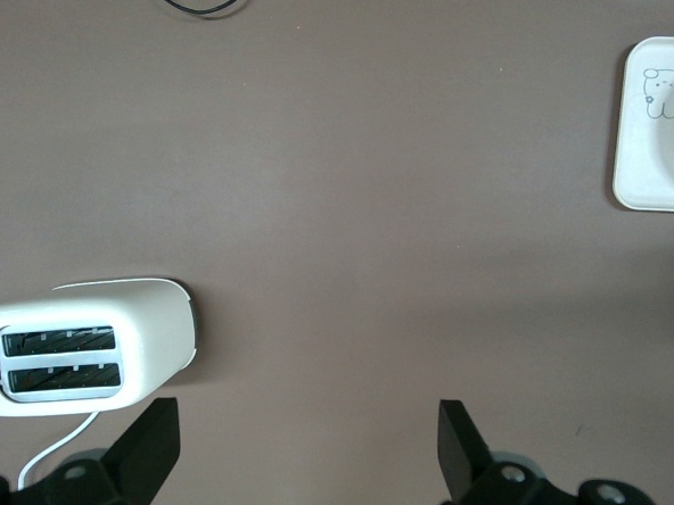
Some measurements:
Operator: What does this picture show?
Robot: A white two-slot toaster and part of a white tray with an animal drawing sit on a plain grey-brown surface, with black gripper parts along the bottom edge.
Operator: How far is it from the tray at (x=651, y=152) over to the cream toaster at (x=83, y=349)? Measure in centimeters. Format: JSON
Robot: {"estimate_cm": 75.3}
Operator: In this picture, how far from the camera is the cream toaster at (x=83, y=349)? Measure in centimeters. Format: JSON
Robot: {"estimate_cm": 50.4}
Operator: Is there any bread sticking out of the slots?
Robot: No, no bread is visible.
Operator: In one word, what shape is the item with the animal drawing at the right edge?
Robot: Rectangular
